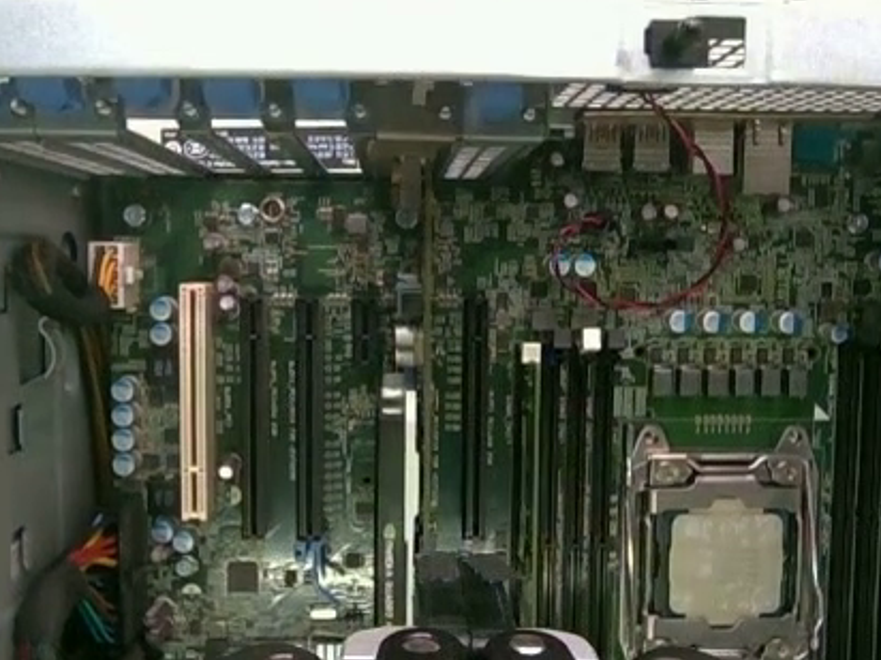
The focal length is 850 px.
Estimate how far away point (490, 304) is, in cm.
31.4
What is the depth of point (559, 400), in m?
0.316
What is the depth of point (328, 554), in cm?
31.7
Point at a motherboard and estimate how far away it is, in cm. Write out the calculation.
Pixel: (552, 379)
Opposite edges: (114, 379), (847, 404)
Size in pixels = √((847 - 114)² + (404 - 379)²) = 733 px
True size ≈ 27.5 cm
Depth = focal length × true size / size in pixels = 850 × 27.5 / 733 = 31.9 cm
